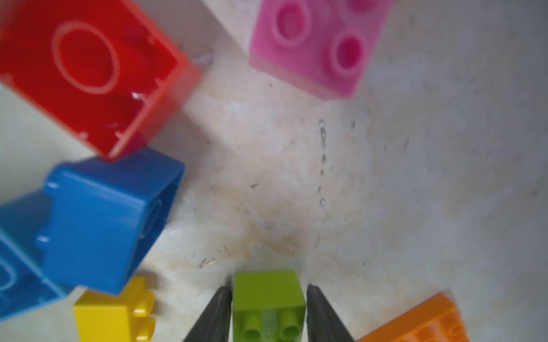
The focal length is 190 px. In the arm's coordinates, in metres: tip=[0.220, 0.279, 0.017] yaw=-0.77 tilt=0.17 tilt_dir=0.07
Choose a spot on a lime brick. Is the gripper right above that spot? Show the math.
Lime brick: at (268, 298)
Where the gripper would land: (271, 291)
Offset right in the picture ≈ -0.002 m
Offset up in the picture ≈ 0.009 m, ignoring height (the point only appears below the landing spot because of the viewpoint)
Picture right, in the arm's axes = (cos(yaw), sin(yaw)) = (cos(-0.77), sin(-0.77)) = (0.718, -0.696)
Picture up, in the arm's axes = (-sin(yaw), cos(yaw)) = (0.696, 0.718)
Move = offset right * picture right + offset up * picture up = -0.002 * (0.718, -0.696) + 0.009 * (0.696, 0.718) = (0.005, 0.008) m
New position = tip + move = (0.220, 0.279) + (0.005, 0.008) = (0.225, 0.287) m
Distance to move = sqrt(0.005^2 + 0.008^2) = 0.009 m
Lined up (within 0.02 m)? 0.009 < 0.02, so yes
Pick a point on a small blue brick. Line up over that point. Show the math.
Small blue brick: at (103, 219)
Where the gripper would land: (271, 291)
Offset right in the picture ≈ -0.045 m
Offset up in the picture ≈ 0.055 m
Picture right, in the arm's axes = (cos(yaw), sin(yaw)) = (cos(-0.77), sin(-0.77)) = (0.718, -0.696)
Picture up, in the arm's axes = (-sin(yaw), cos(yaw)) = (0.696, 0.718)
Move = offset right * picture right + offset up * picture up = -0.045 * (0.718, -0.696) + 0.055 * (0.696, 0.718) = (0.006, 0.071) m
New position = tip + move = (0.220, 0.279) + (0.006, 0.071) = (0.226, 0.350) m
Distance to move = sqrt(0.006^2 + 0.071^2) = 0.071 m
Already lined up (within 0.02 m)? 0.071 >= 0.02, so no
